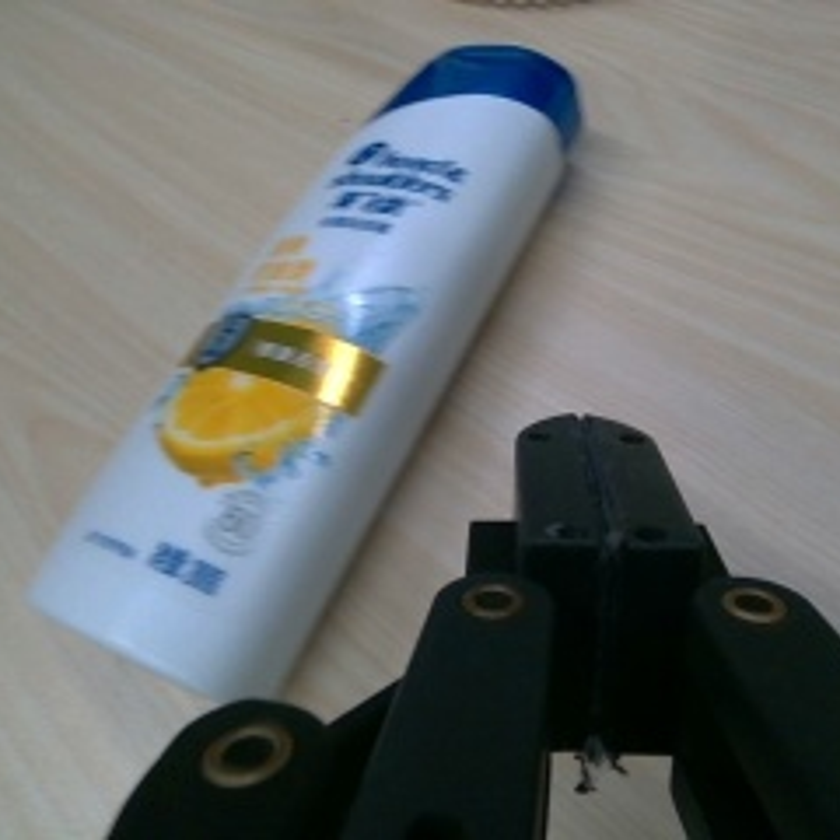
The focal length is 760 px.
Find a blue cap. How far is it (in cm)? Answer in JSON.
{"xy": [491, 68], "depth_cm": 19.0}
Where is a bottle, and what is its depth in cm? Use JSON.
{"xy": [197, 561], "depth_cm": 13.4}
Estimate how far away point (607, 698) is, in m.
0.079
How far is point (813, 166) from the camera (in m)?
0.200
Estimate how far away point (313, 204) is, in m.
0.178
